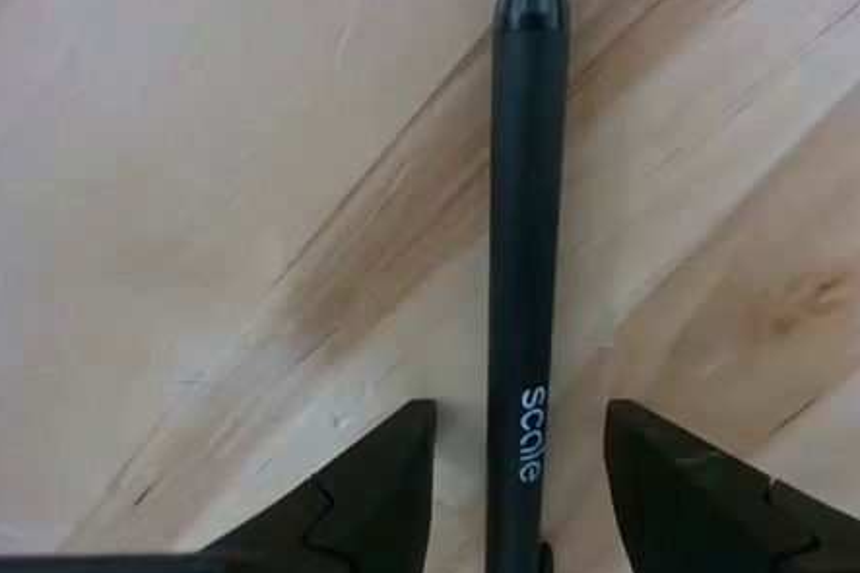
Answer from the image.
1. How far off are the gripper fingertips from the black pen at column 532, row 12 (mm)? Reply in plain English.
The black pen sits 66mm from the gripper's fingertips.
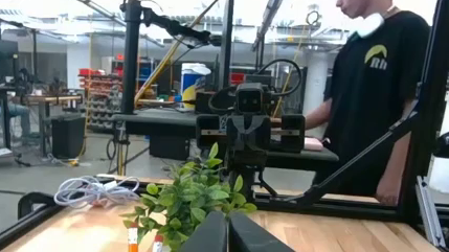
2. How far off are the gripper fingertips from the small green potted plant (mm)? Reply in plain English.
The small green potted plant sits 339mm from the gripper's fingertips.
